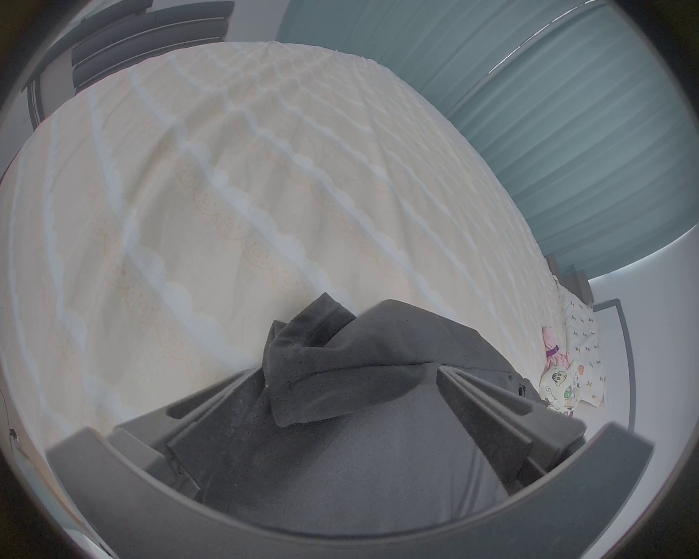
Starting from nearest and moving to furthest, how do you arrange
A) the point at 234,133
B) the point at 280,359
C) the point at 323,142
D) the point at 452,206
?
the point at 280,359 < the point at 234,133 < the point at 323,142 < the point at 452,206

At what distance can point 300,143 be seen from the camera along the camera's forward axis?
17.0 centimetres

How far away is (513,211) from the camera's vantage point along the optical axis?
0.65 m

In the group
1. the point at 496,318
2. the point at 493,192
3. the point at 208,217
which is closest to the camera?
the point at 208,217

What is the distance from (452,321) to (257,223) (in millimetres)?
202

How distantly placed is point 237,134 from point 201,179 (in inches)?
2.70

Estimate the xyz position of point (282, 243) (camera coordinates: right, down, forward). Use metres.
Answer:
(-0.048, -0.026, 0.131)

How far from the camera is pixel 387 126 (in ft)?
0.93

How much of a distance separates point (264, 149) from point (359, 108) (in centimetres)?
23.9

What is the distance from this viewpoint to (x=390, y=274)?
16.8cm

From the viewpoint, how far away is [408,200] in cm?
22.3

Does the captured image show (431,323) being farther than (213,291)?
Yes

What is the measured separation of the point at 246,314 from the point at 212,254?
45 mm

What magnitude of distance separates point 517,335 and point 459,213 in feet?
0.86

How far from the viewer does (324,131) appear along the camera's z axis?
19.5cm

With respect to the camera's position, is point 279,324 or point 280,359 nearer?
point 280,359

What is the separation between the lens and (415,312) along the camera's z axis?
143mm

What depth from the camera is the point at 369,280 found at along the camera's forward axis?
156 mm

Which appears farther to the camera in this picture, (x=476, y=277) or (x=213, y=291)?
(x=476, y=277)

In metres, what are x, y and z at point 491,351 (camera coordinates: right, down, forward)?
(0.177, 0.089, 0.192)

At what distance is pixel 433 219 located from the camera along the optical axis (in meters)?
0.24

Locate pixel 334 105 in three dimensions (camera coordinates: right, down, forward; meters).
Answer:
(-0.022, -0.275, 0.233)
